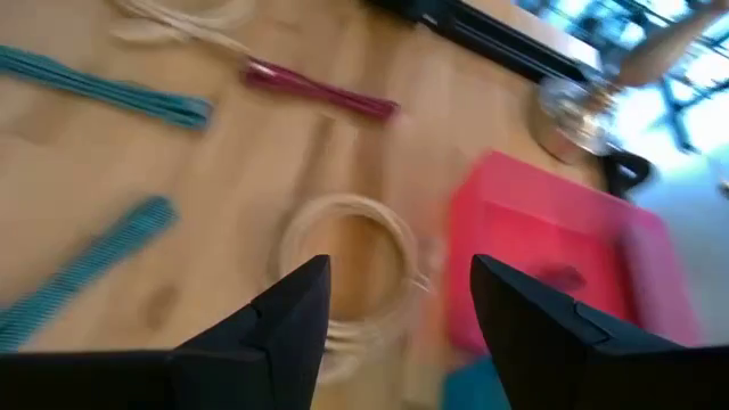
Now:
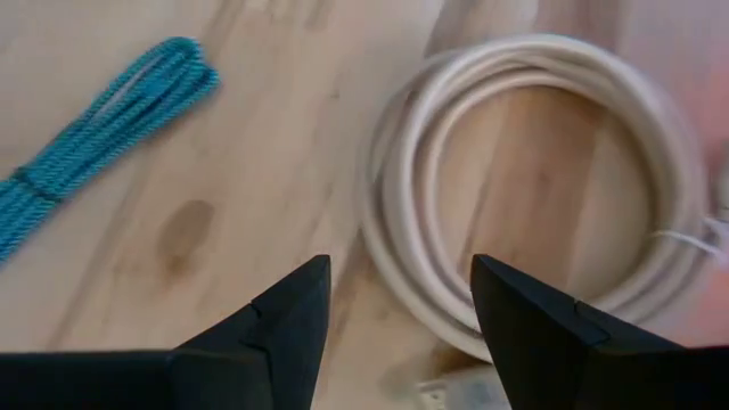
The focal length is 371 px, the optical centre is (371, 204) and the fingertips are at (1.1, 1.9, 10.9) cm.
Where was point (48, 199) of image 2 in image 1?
[70, 290]
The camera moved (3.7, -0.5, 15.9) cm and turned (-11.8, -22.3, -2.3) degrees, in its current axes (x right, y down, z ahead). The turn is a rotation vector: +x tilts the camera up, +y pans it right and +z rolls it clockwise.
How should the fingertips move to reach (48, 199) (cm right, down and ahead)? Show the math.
In image 1: (70, 290)
Lens distortion: small
With the camera's turn undone = (70, 290) rotated by (11.8, 22.3, 2.3) degrees = (262, 196)
Parallax in x = 262 − 48 = 214 px
Pixels from centre = 262 − 371 = -109 px
Depth = (focal length × move right − pixels from centre × move ahead) / parallax = (371 × 3.7 − (-109) × 15.9) / 214 = (1372.7 − (-1733.1)) / 214 = 3105.8 / 214 = 14.5 cm
Right of the camera ≈ -12.9 cm
Down from the camera ≈ -0.2 cm
Offset = (right, down, depth) − fingertips = (-12.9, -0.2, 14.5) − (1.1, 1.9, 10.9) = (-14.0, -2.1, 3.6) cm
Between the fingers? no
